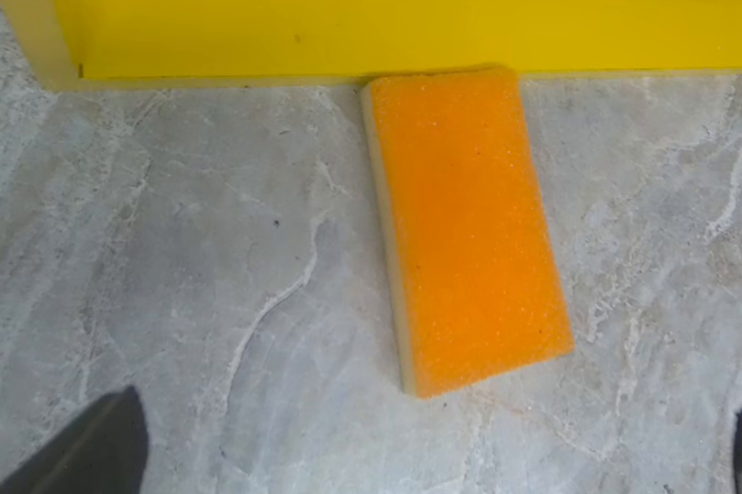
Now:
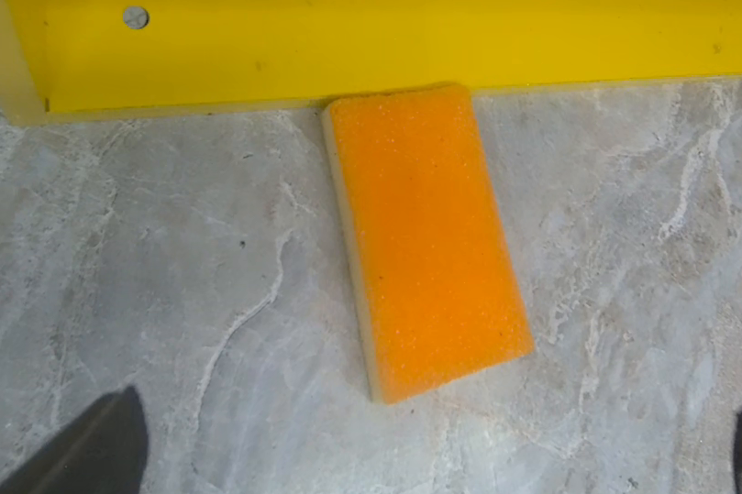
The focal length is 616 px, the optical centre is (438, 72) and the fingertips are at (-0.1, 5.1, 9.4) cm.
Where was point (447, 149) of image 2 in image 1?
[490, 135]
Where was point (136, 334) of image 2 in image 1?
[166, 312]
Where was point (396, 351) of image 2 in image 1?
[432, 344]
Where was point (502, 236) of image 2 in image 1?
[544, 229]
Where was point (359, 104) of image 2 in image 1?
[400, 84]
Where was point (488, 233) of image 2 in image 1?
[530, 225]
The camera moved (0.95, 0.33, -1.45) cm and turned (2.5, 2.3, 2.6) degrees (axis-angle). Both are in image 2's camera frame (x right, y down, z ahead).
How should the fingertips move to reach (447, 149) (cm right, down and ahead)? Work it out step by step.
Same point in image 1: (490, 135)
Lens distortion: small
With the camera's turn undone = (490, 135) rotated by (-2.5, -2.3, -2.6) degrees = (469, 160)
Parallax in x = 469 - 447 = 22 px
Pixels from centre = 469 - 438 = 31 px
Depth = (focal length * move right - pixels from centre * move ahead) / parallax = (616 * 0.95 - 31 * (-1.45)) / 22 = (585.2 - (-44.95)) / 22 = 630.15 / 22 = 28.6 cm
Right of the camera ≈ 0.4 cm
Down from the camera ≈ 3.4 cm
Offset = (right, down, depth) - fingertips = (0.4, 3.4, 28.6) - (-0.1, 5.1, 9.4) = (0.5, -1.7, 19.2) cm
If I closed now, would that point be between the fingertips? no
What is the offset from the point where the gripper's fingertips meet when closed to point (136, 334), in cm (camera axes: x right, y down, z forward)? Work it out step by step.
Same point in image 1: (166, 312)
Lens distortion: small
With the camera's turn undone = (166, 312) rotated by (-2.5, -2.3, -2.6) degrees = (143, 362)
Parallax in y = 362 - 334 = 28 px
Pixels from centre = 362 - 72 = 290 px
Depth = (focal length * move down - pixels from centre * move ahead) / parallax = (616 * 0.33 - 290 * (-1.45)) / 28 = (203.28 - (-420.5)) / 28 = 623.78 / 28 = 22.3 cm
Right of the camera ≈ -10.9 cm
Down from the camera ≈ 8.9 cm
Offset = (right, down, depth) - fingertips = (-10.9, 8.9, 22.3) - (-0.1, 5.1, 9.4) = (-10.8, 3.8, 12.9) cm
If I closed now, would that point be between the fingertips? no
